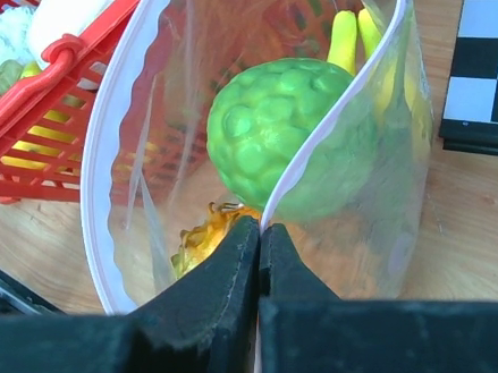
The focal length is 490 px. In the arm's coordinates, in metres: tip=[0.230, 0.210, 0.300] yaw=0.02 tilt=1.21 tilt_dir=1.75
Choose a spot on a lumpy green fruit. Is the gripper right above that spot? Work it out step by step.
Lumpy green fruit: pixel (273, 103)
Where the gripper would land: (407, 286)
Gap right in the picture ≈ -0.009 m
Gap up in the picture ≈ 0.056 m
Picture right, in the arm's axes = (cos(yaw), sin(yaw)) = (cos(0.02), sin(0.02)) = (1.000, 0.020)
Picture up, in the arm's axes = (-sin(yaw), cos(yaw)) = (-0.020, 1.000)
Move = gap right × picture right + gap up × picture up = -0.009 × (1.000, 0.020) + 0.056 × (-0.020, 1.000) = (-0.010, 0.056) m
Target = tip + move = (0.230, 0.210) + (-0.010, 0.056) = (0.220, 0.266) m
Length of the move = √((-0.010)² + 0.056²) = 0.057 m
Lined up (within 0.02 m)? 0.057 ≥ 0.02, so no
